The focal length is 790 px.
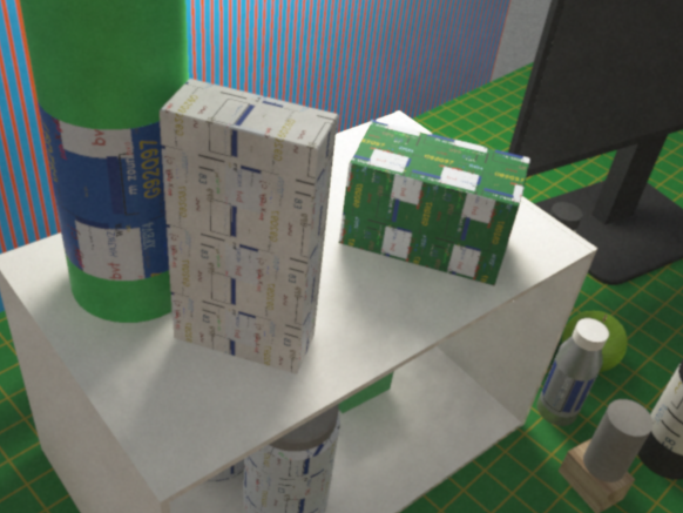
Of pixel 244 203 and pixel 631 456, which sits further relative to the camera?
pixel 631 456

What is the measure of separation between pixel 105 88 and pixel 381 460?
0.47 metres

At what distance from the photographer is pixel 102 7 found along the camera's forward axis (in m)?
0.39

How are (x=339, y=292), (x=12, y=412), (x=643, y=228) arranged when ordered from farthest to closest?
(x=643, y=228)
(x=12, y=412)
(x=339, y=292)

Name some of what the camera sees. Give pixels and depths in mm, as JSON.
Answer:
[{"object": "box", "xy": [245, 220], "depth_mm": 448}, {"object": "bottle", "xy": [573, 373], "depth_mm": 761}, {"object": "block", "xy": [592, 485], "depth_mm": 732}, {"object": "monitor", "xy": [616, 99], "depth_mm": 874}]

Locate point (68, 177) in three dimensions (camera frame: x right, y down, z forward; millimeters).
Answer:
(-161, -47, 467)

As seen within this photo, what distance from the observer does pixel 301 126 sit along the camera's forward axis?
418 millimetres

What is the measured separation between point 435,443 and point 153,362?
35.5cm

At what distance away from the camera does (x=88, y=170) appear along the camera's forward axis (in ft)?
1.50

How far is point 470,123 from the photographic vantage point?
1.24 metres

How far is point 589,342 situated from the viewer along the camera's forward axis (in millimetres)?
738

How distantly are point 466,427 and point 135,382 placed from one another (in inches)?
15.62

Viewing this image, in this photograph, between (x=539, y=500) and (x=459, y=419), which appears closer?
(x=539, y=500)

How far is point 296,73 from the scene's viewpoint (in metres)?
1.18

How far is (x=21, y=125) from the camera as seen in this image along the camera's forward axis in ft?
2.94

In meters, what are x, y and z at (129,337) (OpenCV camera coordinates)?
(-0.143, 0.055, 0.531)

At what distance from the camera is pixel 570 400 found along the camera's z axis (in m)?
0.79

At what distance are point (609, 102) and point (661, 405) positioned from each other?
33.4 centimetres
